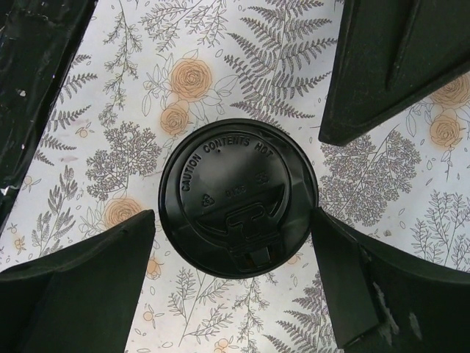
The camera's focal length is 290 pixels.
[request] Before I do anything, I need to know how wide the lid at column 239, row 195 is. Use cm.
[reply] 8.4 cm
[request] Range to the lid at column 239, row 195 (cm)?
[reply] 15.0 cm
